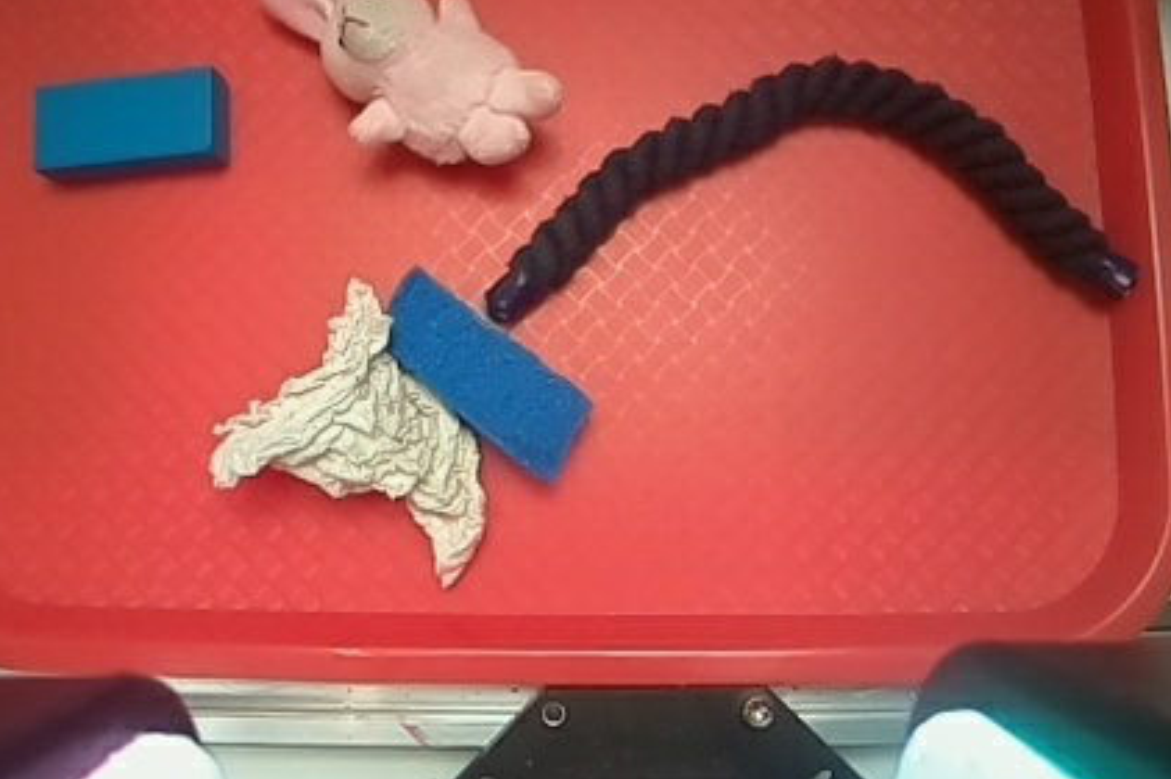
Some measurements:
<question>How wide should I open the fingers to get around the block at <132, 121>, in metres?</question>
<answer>About 0.032 m, judging by the image.</answer>
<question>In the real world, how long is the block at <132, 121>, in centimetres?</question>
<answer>Around 6.6 cm, longest side.</answer>
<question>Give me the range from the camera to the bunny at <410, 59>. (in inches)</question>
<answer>That's 10.9 in.</answer>
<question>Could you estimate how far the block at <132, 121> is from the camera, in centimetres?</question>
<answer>Somewhere near 29.9 cm.</answer>
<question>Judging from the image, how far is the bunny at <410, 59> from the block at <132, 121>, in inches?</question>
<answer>Best guess: 3.9 in.</answer>
